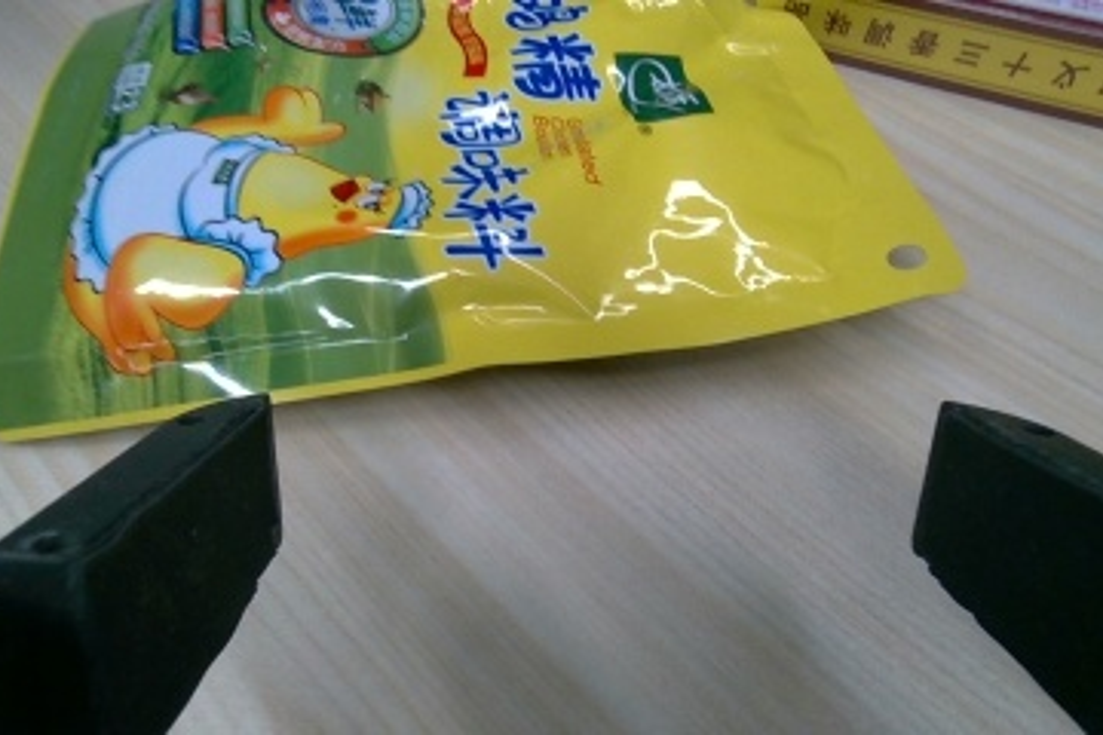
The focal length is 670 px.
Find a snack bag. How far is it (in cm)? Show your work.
Location: (360, 194)
Edges: (4, 232), (860, 114)
Apparent span = √((860 - 4)² + (232 - 114)²) = 864 px
Actual span ≈ 20.4 cm
Depth = focal length · actual span / apparent span = 670 · 20.4 / 864 = 15.8 cm
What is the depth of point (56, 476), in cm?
13.7
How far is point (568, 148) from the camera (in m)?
0.16
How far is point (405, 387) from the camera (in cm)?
14.4
